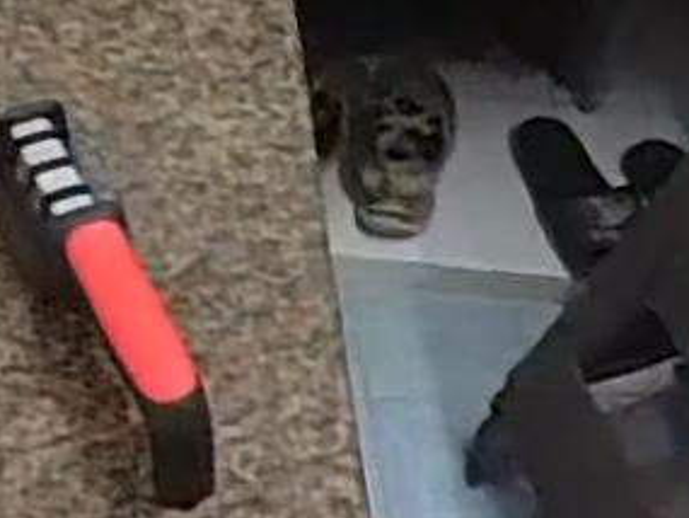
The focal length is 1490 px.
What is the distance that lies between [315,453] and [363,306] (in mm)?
1099

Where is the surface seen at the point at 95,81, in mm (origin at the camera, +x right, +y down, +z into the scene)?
(-138, -98, 815)

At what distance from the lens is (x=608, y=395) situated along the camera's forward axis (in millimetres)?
1707

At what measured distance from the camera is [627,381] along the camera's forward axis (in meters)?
1.699

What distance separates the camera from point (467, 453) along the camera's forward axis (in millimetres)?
1754

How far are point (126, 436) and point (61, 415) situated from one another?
0.105 ft

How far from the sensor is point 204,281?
29.17 inches

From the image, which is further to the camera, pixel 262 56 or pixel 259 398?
pixel 262 56

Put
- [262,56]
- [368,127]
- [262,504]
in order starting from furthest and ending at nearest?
1. [368,127]
2. [262,56]
3. [262,504]

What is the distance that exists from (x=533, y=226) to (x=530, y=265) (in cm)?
5.1

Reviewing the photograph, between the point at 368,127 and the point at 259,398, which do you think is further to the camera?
the point at 368,127

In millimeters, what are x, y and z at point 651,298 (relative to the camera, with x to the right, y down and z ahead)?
(273, 34, 1374)

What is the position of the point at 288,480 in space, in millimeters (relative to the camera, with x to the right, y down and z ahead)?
(-25, 98, 675)

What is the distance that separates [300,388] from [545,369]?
99.8 cm

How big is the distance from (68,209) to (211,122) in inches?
5.66

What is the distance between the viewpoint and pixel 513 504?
166.4 cm

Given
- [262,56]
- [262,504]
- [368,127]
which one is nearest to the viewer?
[262,504]

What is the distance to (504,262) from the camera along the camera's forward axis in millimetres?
1848

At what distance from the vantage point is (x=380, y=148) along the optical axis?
1.828 m

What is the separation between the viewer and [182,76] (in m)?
0.831

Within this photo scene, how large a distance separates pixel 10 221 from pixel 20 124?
1.89 inches

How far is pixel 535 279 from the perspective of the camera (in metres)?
1.857

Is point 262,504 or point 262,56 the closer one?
point 262,504
